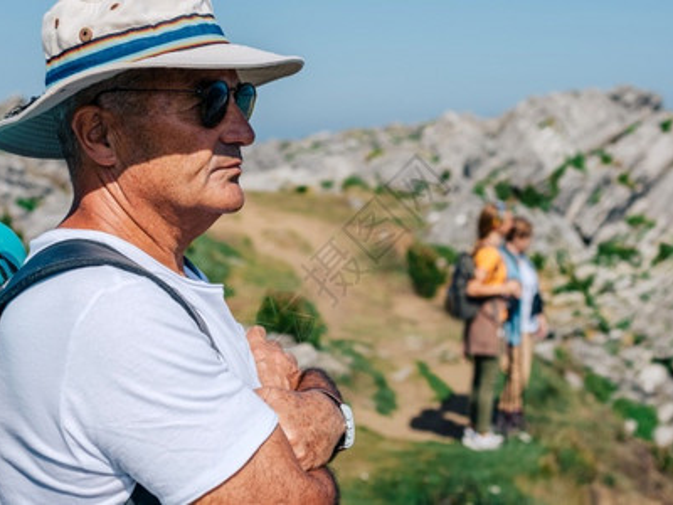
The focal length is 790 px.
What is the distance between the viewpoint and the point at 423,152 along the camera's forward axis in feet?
82.8

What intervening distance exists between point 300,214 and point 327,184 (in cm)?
354

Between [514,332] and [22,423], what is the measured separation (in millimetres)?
7315

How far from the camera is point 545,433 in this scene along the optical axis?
8686 millimetres

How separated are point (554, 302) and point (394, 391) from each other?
7.32m

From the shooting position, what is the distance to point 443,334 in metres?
13.2

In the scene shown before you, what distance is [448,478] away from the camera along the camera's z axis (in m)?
6.37

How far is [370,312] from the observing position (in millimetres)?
14068

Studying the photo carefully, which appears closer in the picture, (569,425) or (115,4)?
(115,4)

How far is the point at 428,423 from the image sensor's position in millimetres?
9439

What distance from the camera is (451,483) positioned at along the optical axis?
6.26 meters

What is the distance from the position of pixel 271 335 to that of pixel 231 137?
6829 millimetres

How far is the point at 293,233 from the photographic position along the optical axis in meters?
17.7

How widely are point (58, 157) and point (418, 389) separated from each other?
350 inches

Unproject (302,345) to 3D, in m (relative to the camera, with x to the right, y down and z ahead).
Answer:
(-0.41, 1.12, 9.43)

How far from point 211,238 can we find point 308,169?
382 inches

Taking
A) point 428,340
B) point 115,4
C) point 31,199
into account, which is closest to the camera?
point 115,4

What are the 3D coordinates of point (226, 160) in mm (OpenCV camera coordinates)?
(-245, -204, 1761)

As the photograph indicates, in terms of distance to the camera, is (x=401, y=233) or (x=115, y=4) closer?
(x=115, y=4)

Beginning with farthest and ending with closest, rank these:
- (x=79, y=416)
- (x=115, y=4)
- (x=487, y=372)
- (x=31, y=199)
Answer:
(x=31, y=199) > (x=487, y=372) > (x=115, y=4) > (x=79, y=416)

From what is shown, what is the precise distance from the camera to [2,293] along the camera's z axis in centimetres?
137

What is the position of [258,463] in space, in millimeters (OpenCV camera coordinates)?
(-134, 362, 1353)

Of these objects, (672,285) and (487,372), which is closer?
(487,372)
